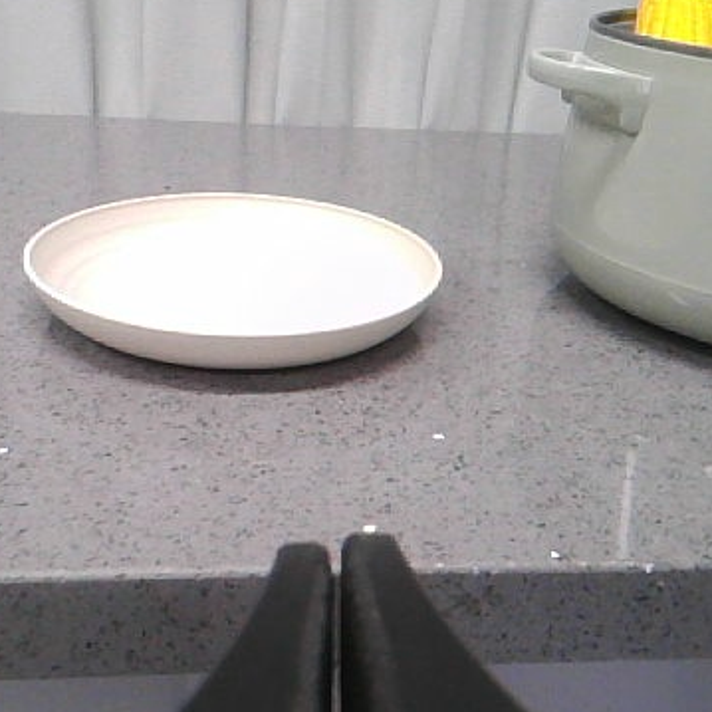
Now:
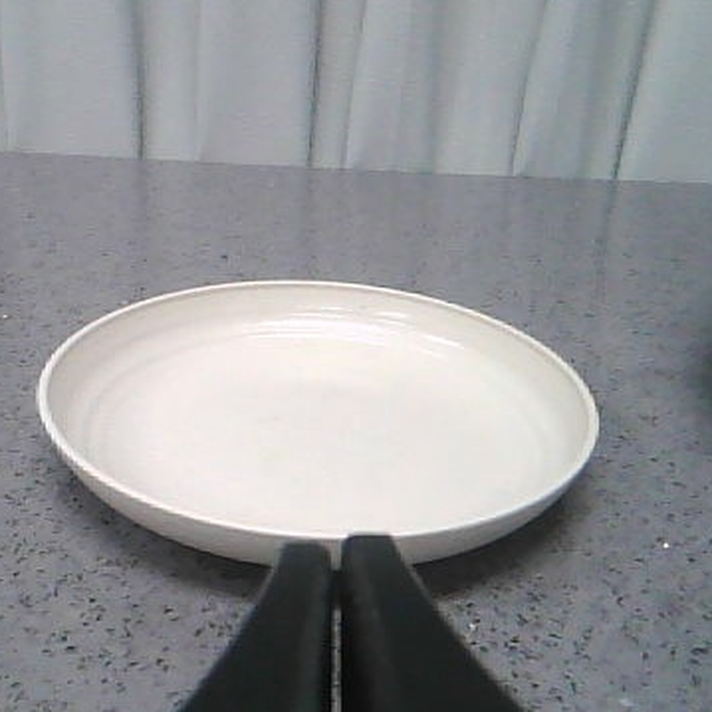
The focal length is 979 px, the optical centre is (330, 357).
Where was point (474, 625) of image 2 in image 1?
[342, 401]
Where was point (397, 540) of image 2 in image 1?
[286, 336]
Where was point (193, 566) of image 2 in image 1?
[141, 371]
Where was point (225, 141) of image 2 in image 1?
[169, 101]
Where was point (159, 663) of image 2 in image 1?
[119, 420]
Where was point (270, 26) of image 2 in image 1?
[206, 0]
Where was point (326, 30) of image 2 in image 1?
[254, 3]
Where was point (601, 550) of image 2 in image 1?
[440, 362]
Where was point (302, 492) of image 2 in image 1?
[222, 329]
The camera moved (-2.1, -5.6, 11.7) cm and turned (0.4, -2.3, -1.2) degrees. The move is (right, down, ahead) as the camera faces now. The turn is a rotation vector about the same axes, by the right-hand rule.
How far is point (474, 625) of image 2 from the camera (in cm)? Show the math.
Same point in image 1: (342, 401)
Lens distortion: small
Corrected for the turn = (342, 401) rotated by (-0.4, 2.3, 1.2) degrees = (380, 409)
Disparity in y = 409 - 625 = -216 px
Pixels from centre = 409 - 357 = 52 px
Depth = (focal length * move down - pixels from centre * move ahead) / disparity = (979 * (-5.6) - 52 * 11.7) / (-216) = (-5482.4 - 608.4) / (-216) = -6090.8 / (-216) = 28.2 cm
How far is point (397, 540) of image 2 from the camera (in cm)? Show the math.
Same point in image 1: (286, 336)
Lens distortion: small
Corrected for the turn = (286, 336) rotated by (-0.4, 2.3, 1.2) degrees = (326, 342)
Disparity in y = 342 - 540 = -198 px
Pixels from centre = 342 - 357 = -15 px
Depth = (focal length * move down - pixels from centre * move ahead) / disparity = (979 * (-5.6) - (-15) * 11.7) / (-198) = (-5482.4 - (-175.5)) / (-198) = -5306.9 / (-198) = 26.8 cm
